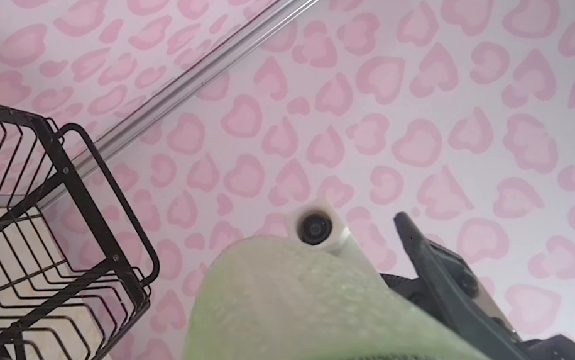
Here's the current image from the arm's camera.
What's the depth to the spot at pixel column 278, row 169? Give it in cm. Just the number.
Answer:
75.9
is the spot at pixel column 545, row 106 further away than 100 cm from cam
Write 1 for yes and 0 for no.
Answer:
0
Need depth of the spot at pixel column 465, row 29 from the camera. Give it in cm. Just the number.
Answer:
76.5
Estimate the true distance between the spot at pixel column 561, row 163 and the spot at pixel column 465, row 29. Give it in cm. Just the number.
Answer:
23.5
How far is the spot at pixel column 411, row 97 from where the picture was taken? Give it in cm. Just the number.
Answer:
76.3
